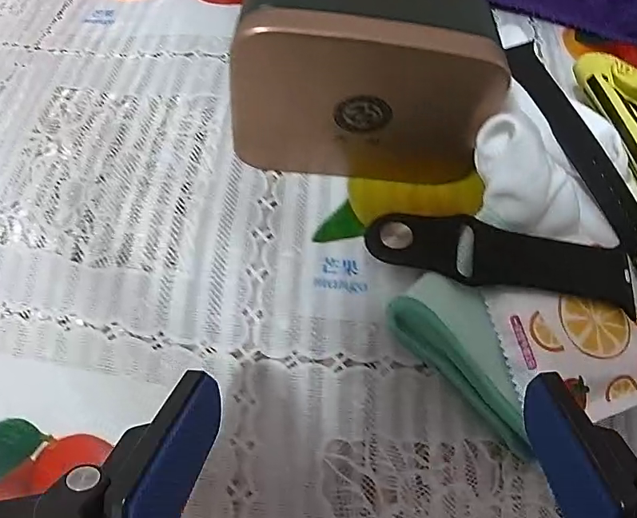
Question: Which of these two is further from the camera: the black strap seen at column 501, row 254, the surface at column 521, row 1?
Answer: Looks like the surface at column 521, row 1.

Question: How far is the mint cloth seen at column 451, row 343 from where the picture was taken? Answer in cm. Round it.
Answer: It's 14 centimeters away.

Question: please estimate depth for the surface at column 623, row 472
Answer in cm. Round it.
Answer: Maybe 7 centimeters.

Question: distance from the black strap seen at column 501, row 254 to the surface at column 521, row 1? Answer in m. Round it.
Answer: Straight line: 0.16 meters.

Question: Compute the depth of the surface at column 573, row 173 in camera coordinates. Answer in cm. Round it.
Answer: About 17 centimeters.

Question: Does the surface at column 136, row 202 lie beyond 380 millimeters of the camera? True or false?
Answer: False

